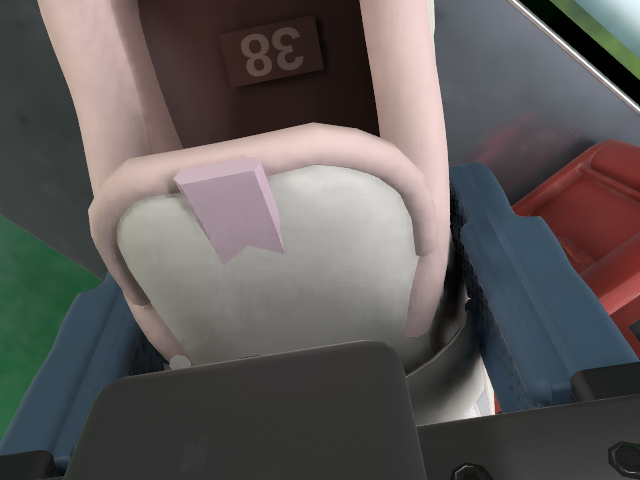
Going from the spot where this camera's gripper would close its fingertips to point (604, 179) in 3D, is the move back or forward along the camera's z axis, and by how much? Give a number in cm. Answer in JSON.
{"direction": "forward", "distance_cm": 15.7}

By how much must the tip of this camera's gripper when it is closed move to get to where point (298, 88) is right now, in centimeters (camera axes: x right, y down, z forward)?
(-0.4, -4.1, 0.0)

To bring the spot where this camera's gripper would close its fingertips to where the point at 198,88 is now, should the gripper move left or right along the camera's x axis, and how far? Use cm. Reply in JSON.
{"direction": "left", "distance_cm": 3.1}

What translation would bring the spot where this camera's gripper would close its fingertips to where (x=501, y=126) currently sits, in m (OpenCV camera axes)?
(0.119, -0.072, 0.207)

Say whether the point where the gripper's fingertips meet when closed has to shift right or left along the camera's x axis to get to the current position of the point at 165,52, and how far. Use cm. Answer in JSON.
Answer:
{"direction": "left", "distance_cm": 4.0}

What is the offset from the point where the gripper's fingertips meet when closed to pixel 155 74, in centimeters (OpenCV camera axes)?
(-4.3, -4.4, -0.2)

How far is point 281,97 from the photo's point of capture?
0.160 meters

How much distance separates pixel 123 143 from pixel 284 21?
6.8 cm

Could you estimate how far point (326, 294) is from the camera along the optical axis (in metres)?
0.084

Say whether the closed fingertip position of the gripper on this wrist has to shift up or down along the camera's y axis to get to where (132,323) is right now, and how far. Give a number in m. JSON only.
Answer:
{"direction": "down", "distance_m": 0.019}

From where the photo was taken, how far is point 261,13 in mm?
152

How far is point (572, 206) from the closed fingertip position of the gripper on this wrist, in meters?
0.227

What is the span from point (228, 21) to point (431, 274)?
95mm

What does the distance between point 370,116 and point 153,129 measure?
6.0 cm

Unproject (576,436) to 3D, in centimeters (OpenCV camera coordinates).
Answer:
(3.0, 2.3, 6.7)

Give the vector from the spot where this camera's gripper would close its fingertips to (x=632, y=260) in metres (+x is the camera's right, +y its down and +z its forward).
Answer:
(0.137, 0.010, 0.086)

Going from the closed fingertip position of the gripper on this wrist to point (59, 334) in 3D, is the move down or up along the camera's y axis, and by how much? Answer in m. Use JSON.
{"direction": "down", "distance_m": 0.021}

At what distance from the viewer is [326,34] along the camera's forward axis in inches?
6.03

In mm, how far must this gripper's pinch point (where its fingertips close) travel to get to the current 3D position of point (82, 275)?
1195

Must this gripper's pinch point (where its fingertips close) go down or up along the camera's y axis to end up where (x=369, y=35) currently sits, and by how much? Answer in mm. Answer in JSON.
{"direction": "up", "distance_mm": 35}
